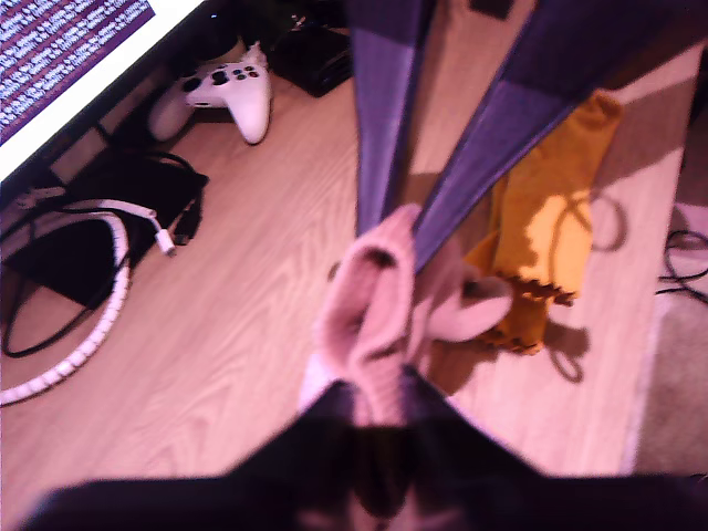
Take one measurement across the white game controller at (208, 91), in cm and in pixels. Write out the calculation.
Physical size ≈ 12.5 cm
Edge pixels: (167, 90), (270, 93)
Size in pixels = √((270 − 167)² + (93 − 90)²) = 103 px
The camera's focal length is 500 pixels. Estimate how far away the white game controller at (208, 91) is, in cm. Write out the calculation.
Distance from the camera = focal length × physical size ÷ size in pixels = 500 × 12.5 ÷ 103 = 60.7 cm
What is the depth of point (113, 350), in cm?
44.0
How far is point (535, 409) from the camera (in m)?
0.327
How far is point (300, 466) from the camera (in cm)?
8.3
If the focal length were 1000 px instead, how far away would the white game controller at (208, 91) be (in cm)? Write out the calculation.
Distance from the camera = focal length × physical size ÷ size in pixels = 1000 × 12.5 ÷ 103 = 121.4 cm
